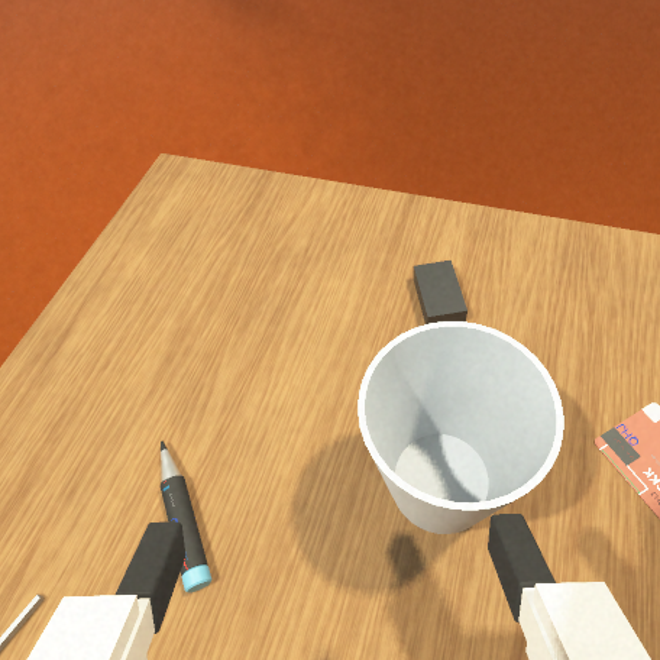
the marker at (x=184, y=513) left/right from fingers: Left by 9.2 centimetres
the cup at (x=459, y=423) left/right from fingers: Right by 7.7 centimetres
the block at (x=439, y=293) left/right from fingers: Right by 7.8 centimetres
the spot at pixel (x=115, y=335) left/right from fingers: Left by 17.2 centimetres
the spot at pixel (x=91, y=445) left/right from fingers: Left by 16.8 centimetres
